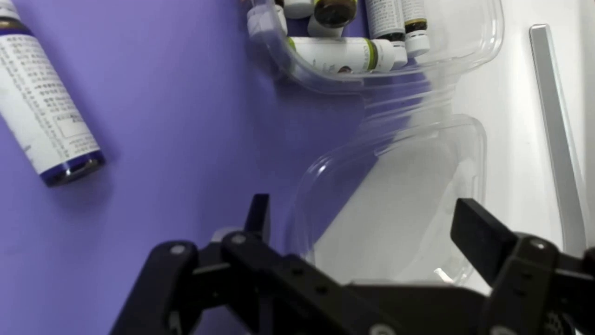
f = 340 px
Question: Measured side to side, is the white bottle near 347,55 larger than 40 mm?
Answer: No.

